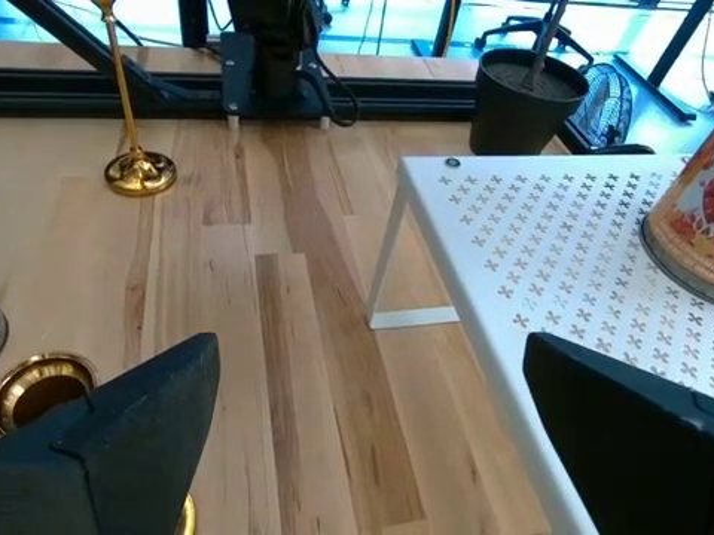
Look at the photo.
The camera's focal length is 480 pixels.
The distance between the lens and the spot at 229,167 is 19.6 in.
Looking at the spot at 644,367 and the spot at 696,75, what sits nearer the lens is the spot at 644,367.
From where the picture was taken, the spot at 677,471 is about 2.7 in away.
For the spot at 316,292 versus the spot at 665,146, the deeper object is the spot at 665,146.
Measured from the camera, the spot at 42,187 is 17.2 in away.
